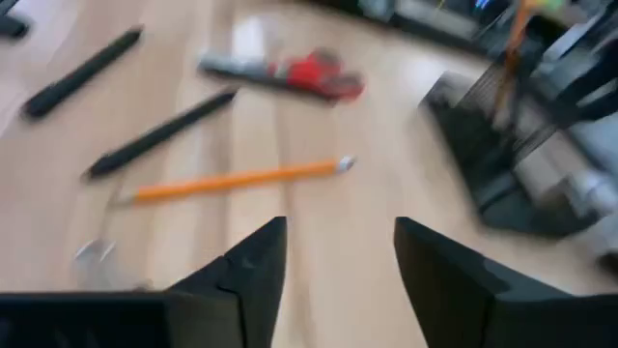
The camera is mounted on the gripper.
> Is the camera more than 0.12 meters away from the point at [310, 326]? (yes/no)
Yes.
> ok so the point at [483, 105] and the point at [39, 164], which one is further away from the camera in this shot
My answer is the point at [483, 105].
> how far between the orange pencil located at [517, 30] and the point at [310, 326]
Around 0.390 meters, point to point.
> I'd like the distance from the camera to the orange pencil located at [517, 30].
0.357 meters.
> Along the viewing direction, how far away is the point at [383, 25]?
The camera is 0.529 meters from the point at [383, 25].
